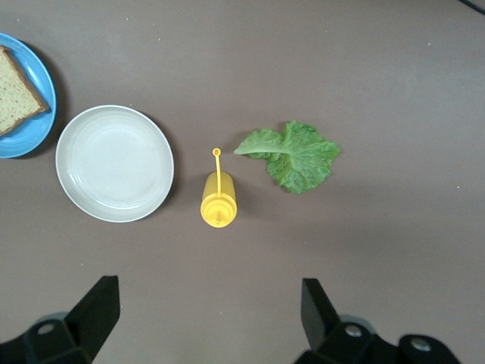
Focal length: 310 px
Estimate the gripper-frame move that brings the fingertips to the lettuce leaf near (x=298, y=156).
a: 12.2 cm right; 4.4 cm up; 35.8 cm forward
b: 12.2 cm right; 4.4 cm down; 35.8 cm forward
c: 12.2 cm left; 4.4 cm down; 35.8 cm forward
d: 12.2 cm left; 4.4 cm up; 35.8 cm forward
a
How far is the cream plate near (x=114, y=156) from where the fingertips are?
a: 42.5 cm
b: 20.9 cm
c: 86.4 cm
a
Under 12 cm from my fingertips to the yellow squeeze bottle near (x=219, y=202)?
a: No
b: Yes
a
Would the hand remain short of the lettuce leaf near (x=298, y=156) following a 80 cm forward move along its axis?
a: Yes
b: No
b
